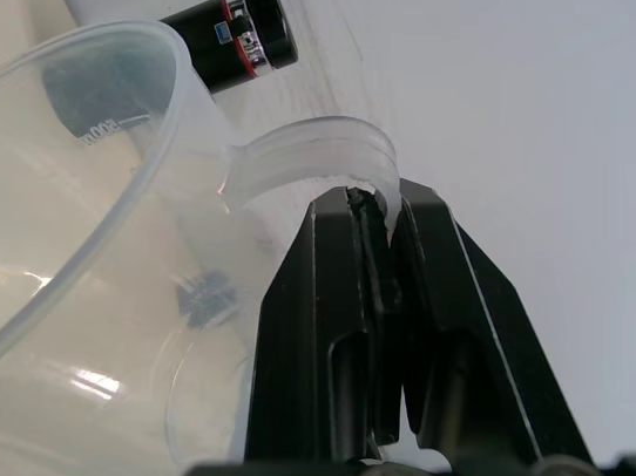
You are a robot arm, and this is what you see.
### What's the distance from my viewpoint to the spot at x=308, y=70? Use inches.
About 23.1 in

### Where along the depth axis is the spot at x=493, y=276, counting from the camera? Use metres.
About 0.065 m

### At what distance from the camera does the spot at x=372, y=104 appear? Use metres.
About 0.600 m

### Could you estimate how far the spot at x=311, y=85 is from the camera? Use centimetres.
About 59.4 cm

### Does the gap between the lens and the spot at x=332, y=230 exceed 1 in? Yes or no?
Yes

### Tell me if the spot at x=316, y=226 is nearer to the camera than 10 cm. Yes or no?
Yes

